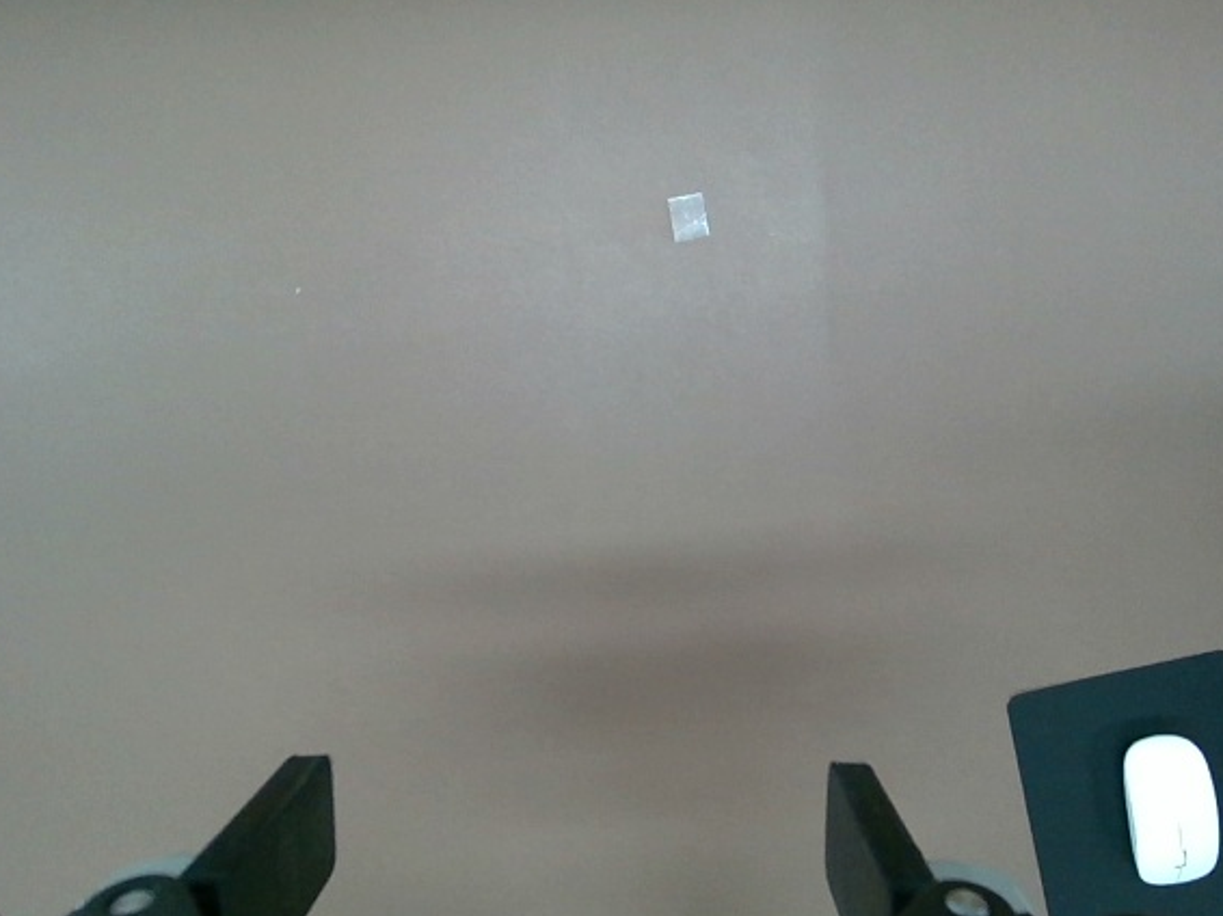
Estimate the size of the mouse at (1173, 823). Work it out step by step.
Actual size ≈ 10.8 cm
Edge pixels: (1161, 734), (1182, 882)
Apparent size = √((1182 - 1161)² + (882 - 734)²) = 149 px
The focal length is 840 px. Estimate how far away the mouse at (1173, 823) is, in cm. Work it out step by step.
Distance from the camera = focal length × actual size / apparent size = 840 × 10.8 / 149 = 60.9 cm
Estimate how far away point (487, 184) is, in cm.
57.6
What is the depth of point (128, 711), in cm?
62.9
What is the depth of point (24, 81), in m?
0.580
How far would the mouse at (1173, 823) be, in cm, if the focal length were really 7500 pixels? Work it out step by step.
Distance from the camera = focal length × actual size / apparent size = 7500 × 10.8 / 149 = 543.6 cm
